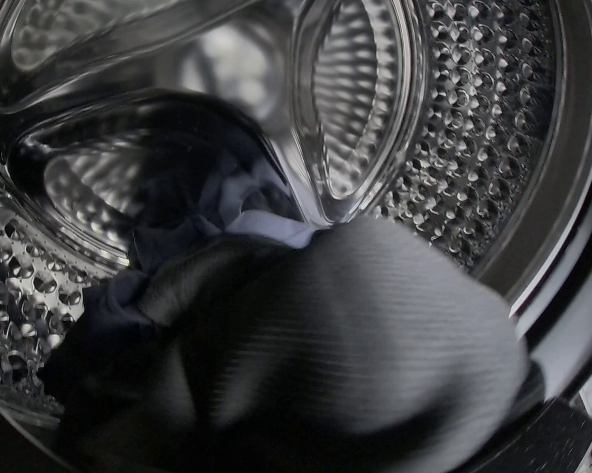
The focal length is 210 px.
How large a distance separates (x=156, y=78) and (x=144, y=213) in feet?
0.472

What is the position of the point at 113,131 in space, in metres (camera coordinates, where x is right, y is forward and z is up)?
(-0.156, 0.125, 0.095)

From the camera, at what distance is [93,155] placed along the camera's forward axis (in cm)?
12.6

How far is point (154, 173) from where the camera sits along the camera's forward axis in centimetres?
17.4

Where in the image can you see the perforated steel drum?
(474, 97)

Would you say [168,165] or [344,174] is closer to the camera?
[168,165]

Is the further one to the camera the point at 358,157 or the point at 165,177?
the point at 358,157

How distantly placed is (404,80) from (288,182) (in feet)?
0.726

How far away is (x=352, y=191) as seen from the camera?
0.306m

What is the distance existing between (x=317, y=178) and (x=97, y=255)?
0.282m

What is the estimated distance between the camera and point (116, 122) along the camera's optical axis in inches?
4.76

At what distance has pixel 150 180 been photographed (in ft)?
0.576

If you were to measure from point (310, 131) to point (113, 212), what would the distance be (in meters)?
0.231

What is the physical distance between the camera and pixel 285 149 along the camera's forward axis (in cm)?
19.9

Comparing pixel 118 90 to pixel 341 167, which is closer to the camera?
pixel 118 90

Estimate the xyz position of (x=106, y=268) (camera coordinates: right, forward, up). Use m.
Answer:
(-0.221, 0.178, -0.037)

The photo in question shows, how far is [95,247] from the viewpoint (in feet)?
0.546

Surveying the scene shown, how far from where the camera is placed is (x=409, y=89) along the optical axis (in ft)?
0.763

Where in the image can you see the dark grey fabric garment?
[363, 350]
